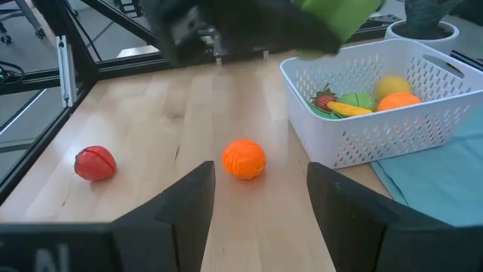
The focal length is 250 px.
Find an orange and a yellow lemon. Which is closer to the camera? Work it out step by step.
Orange: pixel (244, 159), depth ≈ 28.4 cm
Yellow lemon: pixel (391, 85), depth ≈ 34.3 cm
Compare the depths: 28.4 < 34.3
Answer: orange
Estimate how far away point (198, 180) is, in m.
0.08
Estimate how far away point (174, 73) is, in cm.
55.9
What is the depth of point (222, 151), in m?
0.35
